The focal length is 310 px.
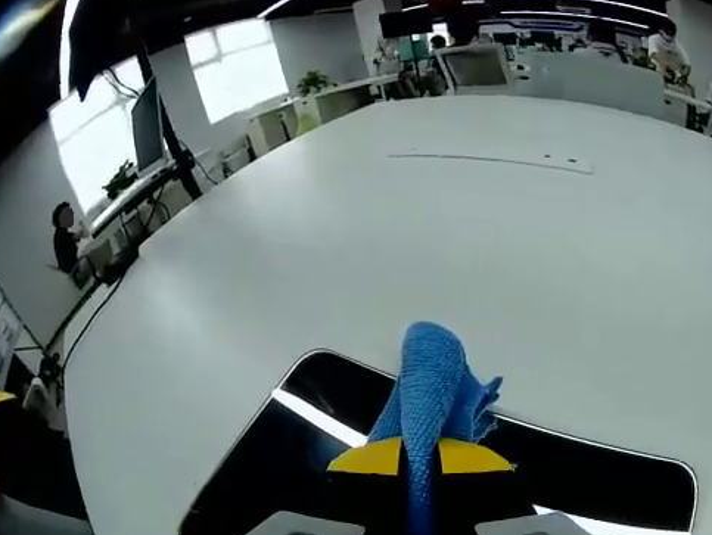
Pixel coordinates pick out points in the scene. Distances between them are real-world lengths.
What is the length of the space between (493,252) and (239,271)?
0.756 ft

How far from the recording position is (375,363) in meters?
0.16

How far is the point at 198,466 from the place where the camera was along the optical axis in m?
0.14

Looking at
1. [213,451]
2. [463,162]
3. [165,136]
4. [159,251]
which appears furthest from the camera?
[165,136]

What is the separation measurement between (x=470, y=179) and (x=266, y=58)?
558.8 centimetres

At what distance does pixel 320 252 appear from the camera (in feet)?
0.89

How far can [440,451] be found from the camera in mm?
82

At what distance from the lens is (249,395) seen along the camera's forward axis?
0.17 metres

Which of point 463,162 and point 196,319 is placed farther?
point 463,162

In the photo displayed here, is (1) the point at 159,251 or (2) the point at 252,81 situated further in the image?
(2) the point at 252,81

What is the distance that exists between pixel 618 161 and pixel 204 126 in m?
5.07

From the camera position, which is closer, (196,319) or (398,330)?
(398,330)

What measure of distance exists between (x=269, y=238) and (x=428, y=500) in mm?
303

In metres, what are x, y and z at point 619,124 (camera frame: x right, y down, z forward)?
(0.524, -0.325, 0.421)

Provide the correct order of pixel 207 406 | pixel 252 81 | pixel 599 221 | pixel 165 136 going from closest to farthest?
1. pixel 207 406
2. pixel 599 221
3. pixel 165 136
4. pixel 252 81

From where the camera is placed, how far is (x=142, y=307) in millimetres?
320

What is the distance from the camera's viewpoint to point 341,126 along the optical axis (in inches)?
31.17

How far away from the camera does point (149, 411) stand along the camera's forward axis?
0.18m

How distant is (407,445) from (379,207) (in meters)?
0.25

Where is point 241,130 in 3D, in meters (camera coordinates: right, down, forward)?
(-1.888, -2.204, 4.412)

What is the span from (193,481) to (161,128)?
758mm

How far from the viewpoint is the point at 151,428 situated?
6.68 inches

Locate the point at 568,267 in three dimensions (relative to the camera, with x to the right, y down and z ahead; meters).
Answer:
(0.140, -0.003, 0.172)
